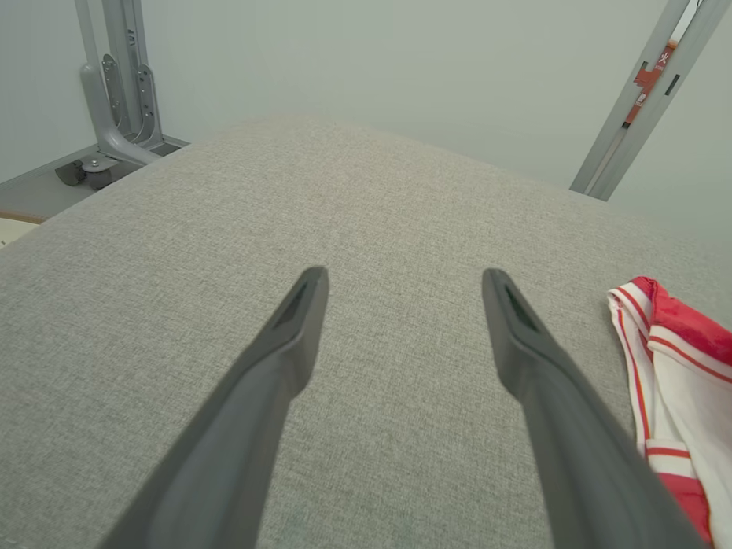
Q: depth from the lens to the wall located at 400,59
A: roughly 70.8 centimetres
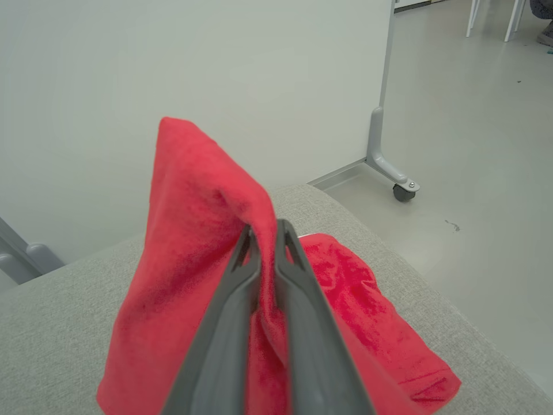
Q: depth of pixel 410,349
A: roughly 22.3 centimetres
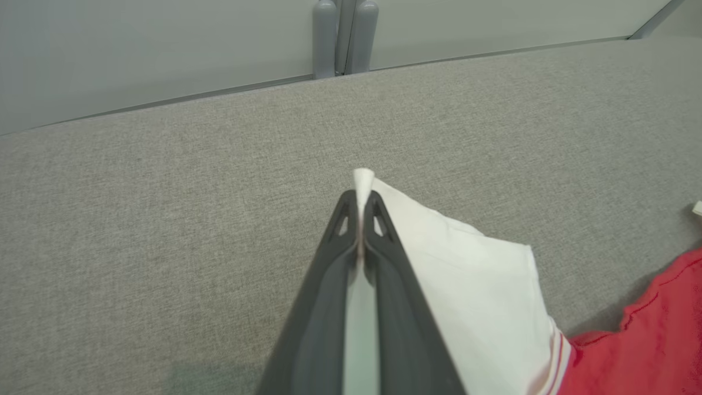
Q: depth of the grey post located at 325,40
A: roughly 49.0 centimetres
